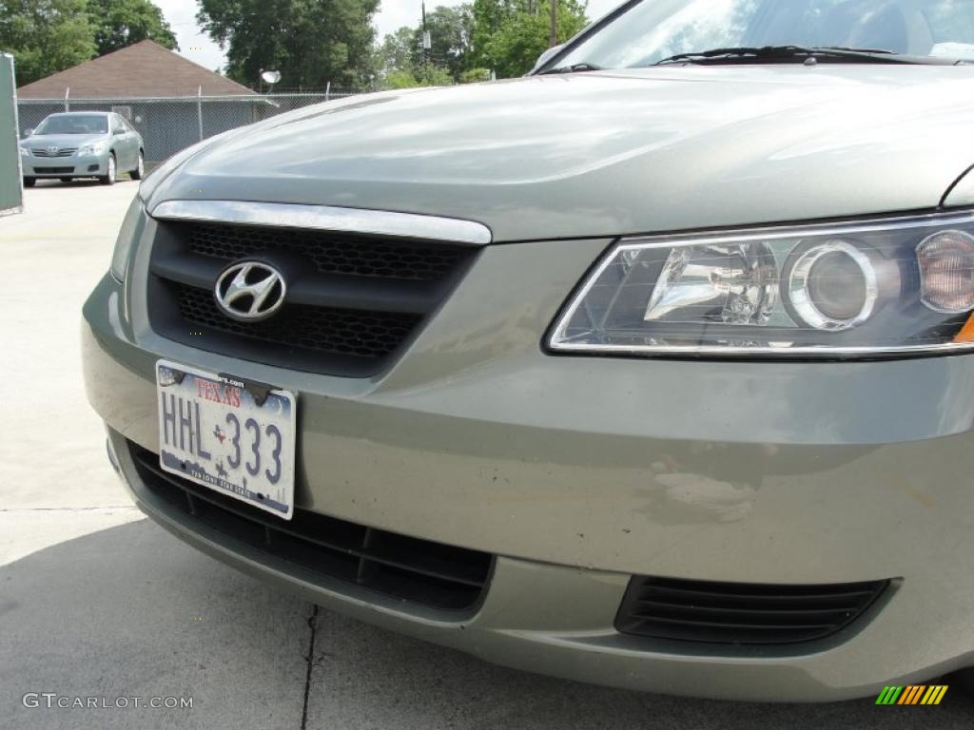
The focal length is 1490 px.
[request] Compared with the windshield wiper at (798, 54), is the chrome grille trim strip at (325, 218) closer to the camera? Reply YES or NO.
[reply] YES.
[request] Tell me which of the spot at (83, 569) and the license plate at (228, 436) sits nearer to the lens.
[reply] license plate at (228, 436)
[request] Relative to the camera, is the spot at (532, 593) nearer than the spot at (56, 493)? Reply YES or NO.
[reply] YES.
